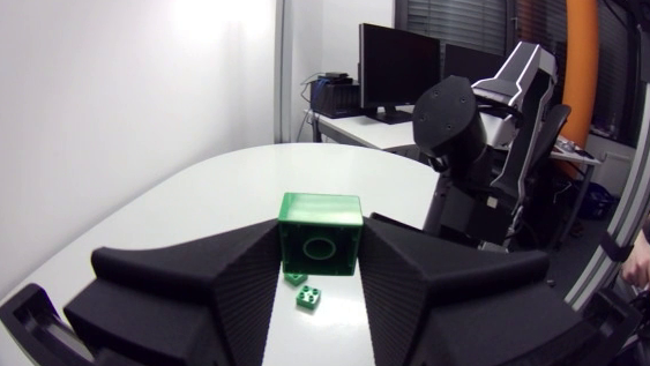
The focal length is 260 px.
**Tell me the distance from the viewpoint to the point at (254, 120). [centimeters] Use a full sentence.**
Along the camera's viewing axis, the point at (254, 120) is 123.9cm out.

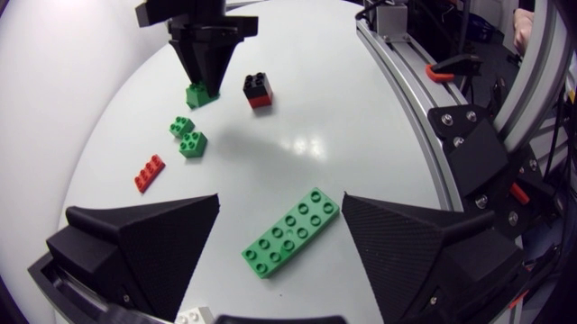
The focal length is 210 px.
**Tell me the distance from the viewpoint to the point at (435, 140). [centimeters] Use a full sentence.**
Along the camera's viewing axis, the point at (435, 140) is 15.8cm out.

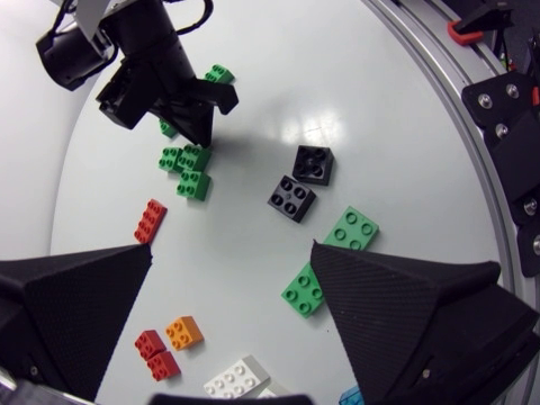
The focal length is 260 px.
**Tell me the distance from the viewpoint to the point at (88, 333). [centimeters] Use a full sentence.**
Along the camera's viewing axis, the point at (88, 333) is 5.7cm out.

